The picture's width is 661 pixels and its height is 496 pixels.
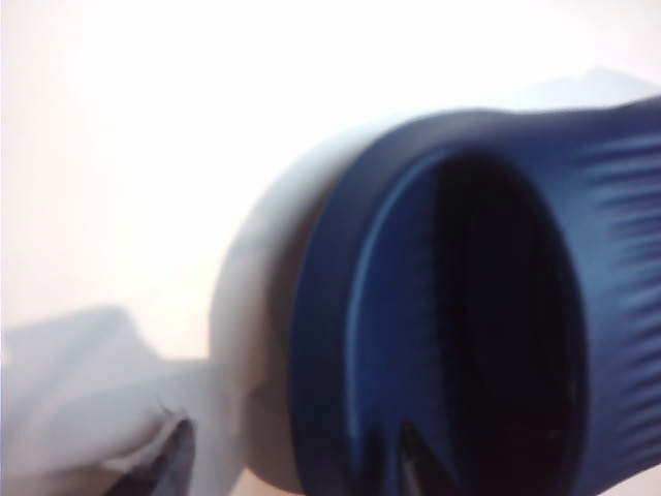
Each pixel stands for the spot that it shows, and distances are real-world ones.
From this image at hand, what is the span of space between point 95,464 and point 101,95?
7.8 cm

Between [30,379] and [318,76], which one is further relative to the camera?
[318,76]

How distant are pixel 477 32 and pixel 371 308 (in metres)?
0.106

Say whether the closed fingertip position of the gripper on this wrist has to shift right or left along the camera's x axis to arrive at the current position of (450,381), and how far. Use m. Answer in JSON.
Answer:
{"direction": "right", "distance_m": 0.039}

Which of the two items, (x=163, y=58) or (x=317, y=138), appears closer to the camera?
(x=163, y=58)

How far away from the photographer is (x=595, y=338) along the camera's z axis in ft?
0.322

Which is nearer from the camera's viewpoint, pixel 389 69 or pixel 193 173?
pixel 193 173

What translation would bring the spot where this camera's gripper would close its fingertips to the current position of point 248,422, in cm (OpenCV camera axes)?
(-1.4, 0.6, 2.5)

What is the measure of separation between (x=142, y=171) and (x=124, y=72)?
0.066 feet

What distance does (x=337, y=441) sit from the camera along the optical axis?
0.092 m

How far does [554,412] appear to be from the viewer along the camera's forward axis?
0.118m

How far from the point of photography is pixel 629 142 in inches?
4.24

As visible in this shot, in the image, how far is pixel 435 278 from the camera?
4.77 inches

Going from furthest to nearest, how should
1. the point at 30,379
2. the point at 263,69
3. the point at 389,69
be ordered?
the point at 389,69 → the point at 263,69 → the point at 30,379

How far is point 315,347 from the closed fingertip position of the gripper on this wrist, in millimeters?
18

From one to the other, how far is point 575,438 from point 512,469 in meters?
0.023

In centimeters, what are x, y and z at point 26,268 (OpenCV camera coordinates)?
(-6.1, 0.4, 9.2)

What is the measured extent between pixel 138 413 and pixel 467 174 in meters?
0.096

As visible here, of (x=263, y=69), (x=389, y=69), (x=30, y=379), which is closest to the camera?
(x=30, y=379)

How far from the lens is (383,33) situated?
133 millimetres

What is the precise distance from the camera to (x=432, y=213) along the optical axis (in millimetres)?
117

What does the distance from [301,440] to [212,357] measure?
0.031 metres

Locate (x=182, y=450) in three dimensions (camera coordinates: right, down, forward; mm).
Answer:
(-29, 37, 88)

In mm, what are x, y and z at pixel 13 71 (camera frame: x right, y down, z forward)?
(-61, -33, 88)

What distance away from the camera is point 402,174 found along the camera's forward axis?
0.345 ft

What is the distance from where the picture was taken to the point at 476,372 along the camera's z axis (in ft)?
0.419
